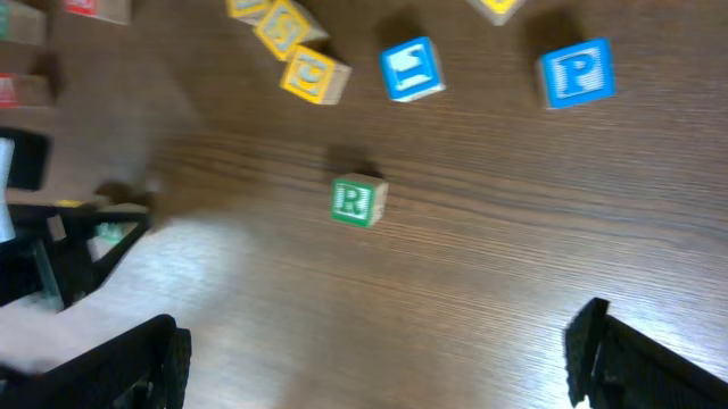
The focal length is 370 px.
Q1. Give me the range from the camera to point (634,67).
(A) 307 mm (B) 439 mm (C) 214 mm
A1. (C) 214 mm

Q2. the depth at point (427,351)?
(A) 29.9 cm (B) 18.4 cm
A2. (A) 29.9 cm

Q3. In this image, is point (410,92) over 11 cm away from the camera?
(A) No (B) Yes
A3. (B) Yes

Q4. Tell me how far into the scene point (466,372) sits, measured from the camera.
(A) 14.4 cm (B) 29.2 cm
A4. (B) 29.2 cm

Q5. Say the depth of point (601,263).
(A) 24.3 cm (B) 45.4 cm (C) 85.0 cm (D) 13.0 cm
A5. (A) 24.3 cm

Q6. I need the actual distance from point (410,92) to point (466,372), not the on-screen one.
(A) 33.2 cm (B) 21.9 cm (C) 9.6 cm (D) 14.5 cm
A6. (B) 21.9 cm

